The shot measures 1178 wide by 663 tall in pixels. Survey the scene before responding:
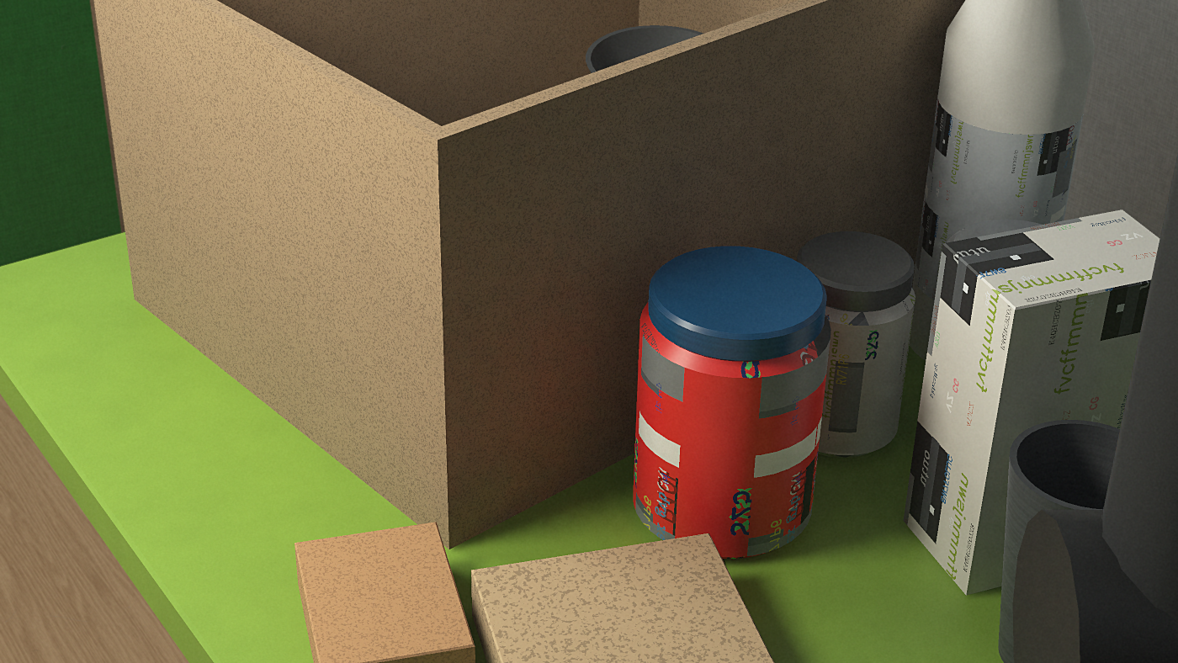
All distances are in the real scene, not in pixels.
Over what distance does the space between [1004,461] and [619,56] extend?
0.38 m

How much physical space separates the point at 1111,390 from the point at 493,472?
290 mm

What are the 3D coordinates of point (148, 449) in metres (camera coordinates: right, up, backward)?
(-0.228, -0.061, -0.943)

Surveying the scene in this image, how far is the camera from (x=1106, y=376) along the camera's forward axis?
815 mm

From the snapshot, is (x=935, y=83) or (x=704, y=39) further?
(x=935, y=83)

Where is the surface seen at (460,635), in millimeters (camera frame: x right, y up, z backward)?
(-56, -132, -790)

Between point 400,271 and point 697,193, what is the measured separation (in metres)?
0.16

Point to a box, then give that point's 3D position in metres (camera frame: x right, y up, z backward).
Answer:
(1018,368), at (0.187, -0.016, -0.792)

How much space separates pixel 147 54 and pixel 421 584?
323 mm

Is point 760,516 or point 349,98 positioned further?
point 760,516

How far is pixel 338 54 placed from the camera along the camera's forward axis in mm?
1081

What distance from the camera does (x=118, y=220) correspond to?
2953 mm

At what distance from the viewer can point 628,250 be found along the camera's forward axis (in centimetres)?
87.6

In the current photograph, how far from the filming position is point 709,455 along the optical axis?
839 millimetres

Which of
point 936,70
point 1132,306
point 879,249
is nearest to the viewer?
point 1132,306

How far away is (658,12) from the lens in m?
1.23

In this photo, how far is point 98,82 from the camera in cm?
282.1

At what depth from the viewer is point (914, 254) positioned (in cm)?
105.1
